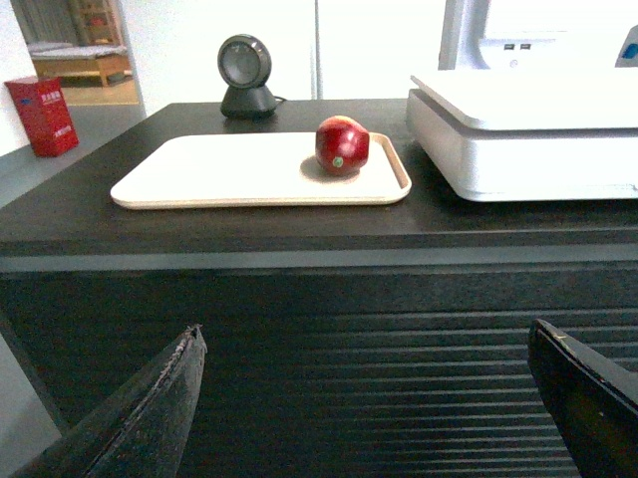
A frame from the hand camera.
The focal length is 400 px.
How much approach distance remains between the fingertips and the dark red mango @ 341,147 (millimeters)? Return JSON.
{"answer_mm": 342}

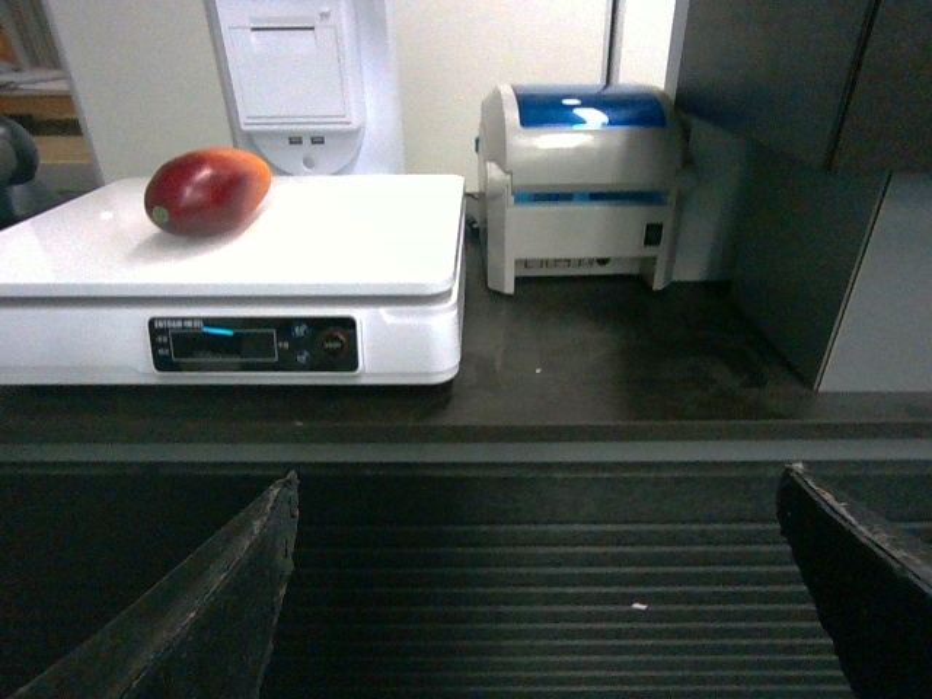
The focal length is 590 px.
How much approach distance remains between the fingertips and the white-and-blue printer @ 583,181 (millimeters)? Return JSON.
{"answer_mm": 425}

